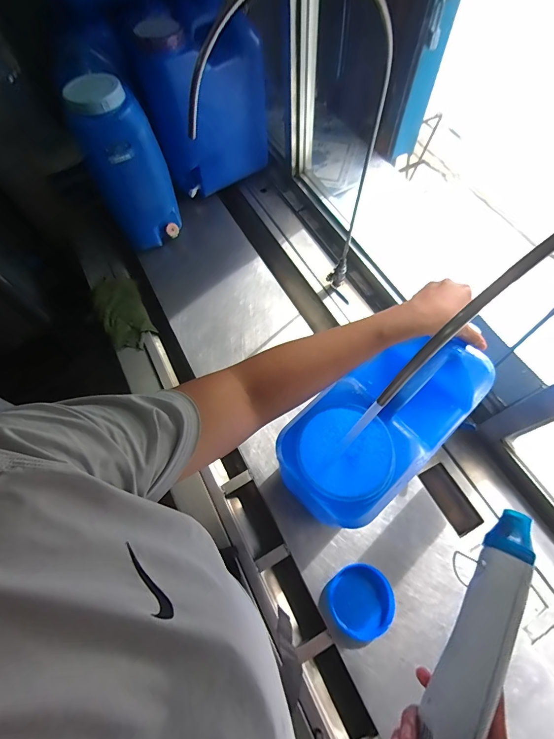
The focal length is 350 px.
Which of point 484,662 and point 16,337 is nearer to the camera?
point 484,662

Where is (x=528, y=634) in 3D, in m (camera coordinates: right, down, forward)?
(0.474, 0.499, 0.656)

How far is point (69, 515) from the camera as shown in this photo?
0.199 meters

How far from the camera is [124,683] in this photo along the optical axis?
0.618 ft

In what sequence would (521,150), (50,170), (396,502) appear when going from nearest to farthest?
(396,502) < (50,170) < (521,150)

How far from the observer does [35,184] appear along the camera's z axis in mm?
961

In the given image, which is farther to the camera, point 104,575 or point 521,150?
point 521,150

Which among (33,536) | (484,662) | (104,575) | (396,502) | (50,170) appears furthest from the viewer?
(50,170)

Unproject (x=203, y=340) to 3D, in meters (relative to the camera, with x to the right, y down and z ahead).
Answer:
(-0.197, -0.077, 0.935)

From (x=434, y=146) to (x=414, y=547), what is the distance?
6.338 feet

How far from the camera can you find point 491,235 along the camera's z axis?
1.675 meters

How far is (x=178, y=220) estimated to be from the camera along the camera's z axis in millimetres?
1051

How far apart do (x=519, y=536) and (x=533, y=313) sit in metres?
1.600

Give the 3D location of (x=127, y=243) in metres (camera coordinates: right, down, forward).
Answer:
(-0.473, -0.398, 1.105)

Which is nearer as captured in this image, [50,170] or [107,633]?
[107,633]

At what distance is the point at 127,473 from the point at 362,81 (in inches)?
54.48

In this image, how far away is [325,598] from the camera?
69.6 cm

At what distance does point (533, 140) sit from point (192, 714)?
8.316ft

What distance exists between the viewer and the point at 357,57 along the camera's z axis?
1.091 meters

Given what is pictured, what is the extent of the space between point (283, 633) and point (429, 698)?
34.9 centimetres

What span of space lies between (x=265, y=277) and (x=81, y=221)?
0.578 metres

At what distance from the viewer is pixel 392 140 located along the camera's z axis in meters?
1.166

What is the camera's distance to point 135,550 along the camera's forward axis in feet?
0.750
